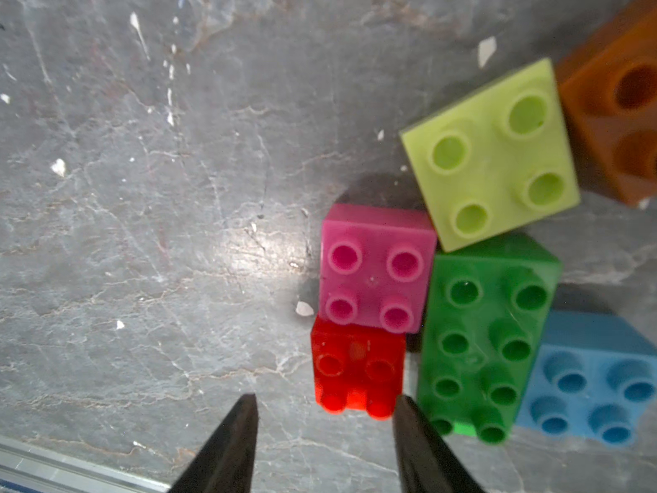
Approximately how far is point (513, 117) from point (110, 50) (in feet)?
0.40

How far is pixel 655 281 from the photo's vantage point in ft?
0.28

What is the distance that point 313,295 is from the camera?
0.11 metres

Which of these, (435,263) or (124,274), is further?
(124,274)

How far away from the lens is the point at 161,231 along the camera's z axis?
11.5 cm

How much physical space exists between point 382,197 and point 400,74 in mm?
33

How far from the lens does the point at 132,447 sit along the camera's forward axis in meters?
0.18

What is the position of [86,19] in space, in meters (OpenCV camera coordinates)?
(-0.078, -0.068, 0.091)

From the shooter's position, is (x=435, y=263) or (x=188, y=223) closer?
(x=435, y=263)

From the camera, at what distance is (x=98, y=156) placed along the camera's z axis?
10.8 cm

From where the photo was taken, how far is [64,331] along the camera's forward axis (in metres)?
0.15

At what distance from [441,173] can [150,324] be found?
0.14 m

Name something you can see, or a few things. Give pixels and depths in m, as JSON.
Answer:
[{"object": "yellow-green brick", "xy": [491, 152], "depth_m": 0.065}, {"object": "long green brick", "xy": [485, 339], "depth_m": 0.081}, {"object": "pink brick", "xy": [374, 267], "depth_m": 0.081}, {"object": "blue brick", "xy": [593, 378], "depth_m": 0.081}, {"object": "red brick", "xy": [356, 370], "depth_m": 0.095}]

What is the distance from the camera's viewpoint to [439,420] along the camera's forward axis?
0.312 ft

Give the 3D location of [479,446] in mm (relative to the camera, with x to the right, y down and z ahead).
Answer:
(67, 83, 125)

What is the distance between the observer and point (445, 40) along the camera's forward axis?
0.247 ft

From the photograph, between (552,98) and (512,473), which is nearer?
(552,98)

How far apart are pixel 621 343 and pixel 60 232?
0.21 m
